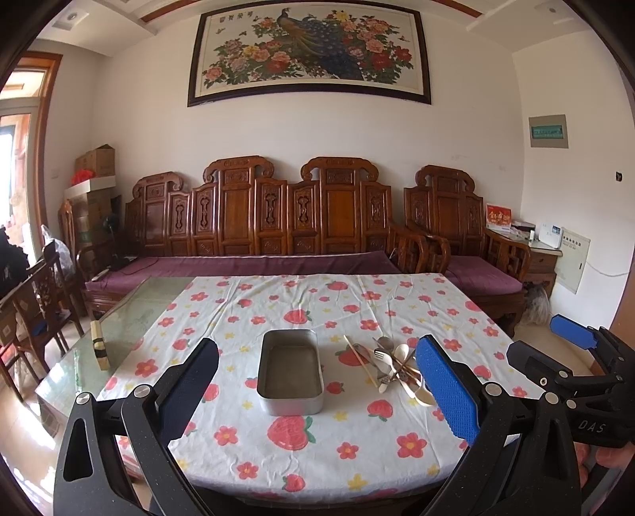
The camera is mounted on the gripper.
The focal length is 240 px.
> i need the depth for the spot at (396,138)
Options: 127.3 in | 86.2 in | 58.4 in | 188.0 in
58.4 in
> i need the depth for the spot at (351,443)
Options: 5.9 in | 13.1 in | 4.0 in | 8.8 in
13.1 in
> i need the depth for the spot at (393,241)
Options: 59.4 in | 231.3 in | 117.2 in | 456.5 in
59.4 in
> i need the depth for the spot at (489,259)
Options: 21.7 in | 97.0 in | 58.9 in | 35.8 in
58.9 in
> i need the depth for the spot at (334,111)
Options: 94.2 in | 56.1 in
56.1 in
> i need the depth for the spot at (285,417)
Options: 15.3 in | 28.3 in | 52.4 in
15.3 in
